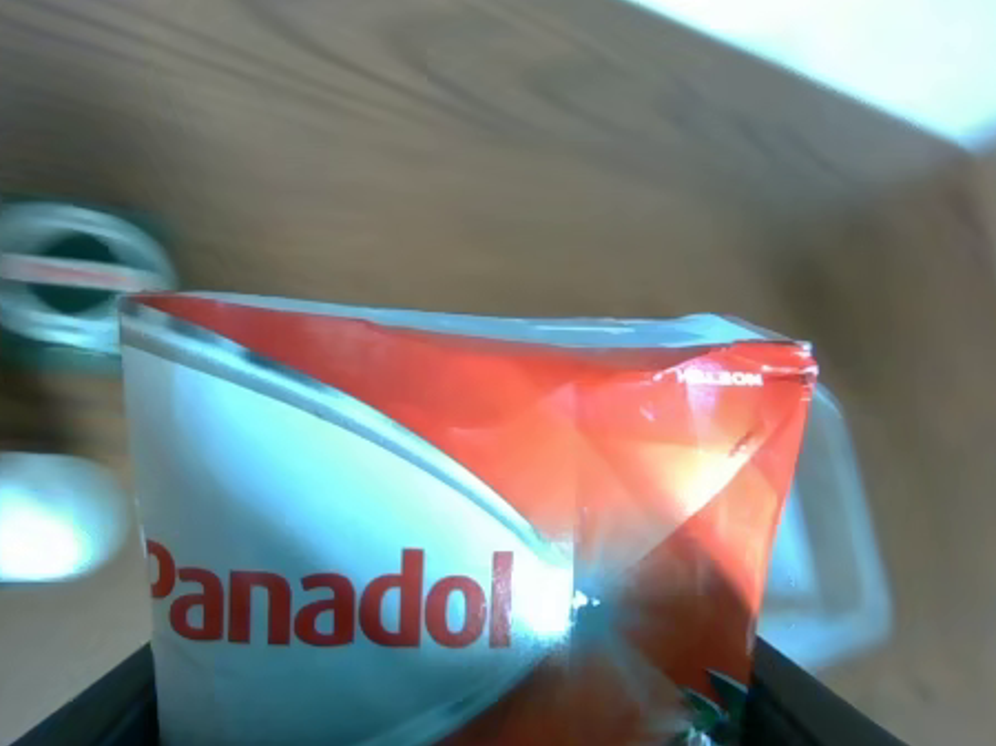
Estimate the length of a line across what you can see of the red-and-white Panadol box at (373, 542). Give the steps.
Actual size ≈ 6.1 cm
Endpoints: (147, 542), (769, 542)
Size in the image = 769 − 147 = 622 px
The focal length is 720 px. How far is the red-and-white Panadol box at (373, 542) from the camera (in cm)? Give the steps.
Depth = focal length × actual size / size in the image = 720 × 6.1 / 622 = 7.1 cm
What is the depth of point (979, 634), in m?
0.62
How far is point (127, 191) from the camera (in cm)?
31.1
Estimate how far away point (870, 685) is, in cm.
51.7
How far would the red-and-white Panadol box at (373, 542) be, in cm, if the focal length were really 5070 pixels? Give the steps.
Depth = focal length × actual size / size in the image = 5070 × 6.1 / 622 = 49.7 cm
